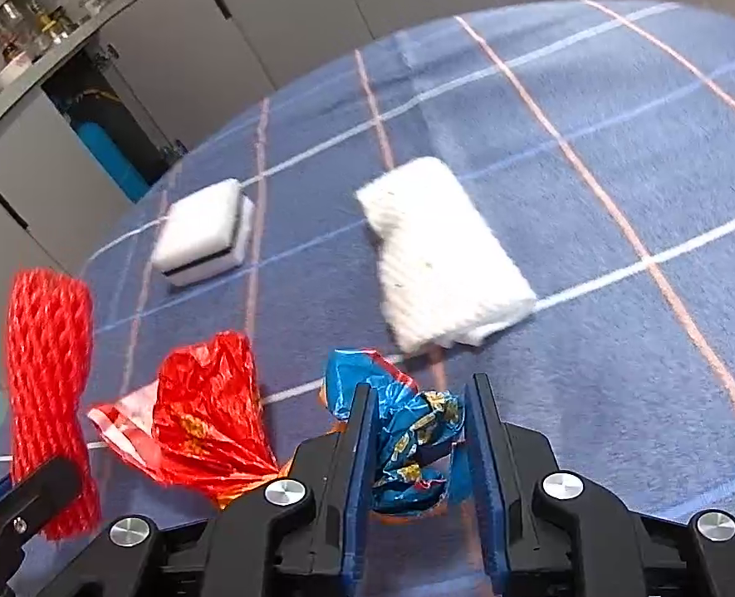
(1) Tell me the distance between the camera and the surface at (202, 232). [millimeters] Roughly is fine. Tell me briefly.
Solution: Looks like 292 millimeters.
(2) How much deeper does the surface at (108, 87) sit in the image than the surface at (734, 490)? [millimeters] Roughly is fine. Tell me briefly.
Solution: 1465 millimeters farther.
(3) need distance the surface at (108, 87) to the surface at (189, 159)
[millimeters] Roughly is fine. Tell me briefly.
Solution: Looks like 1529 millimeters.
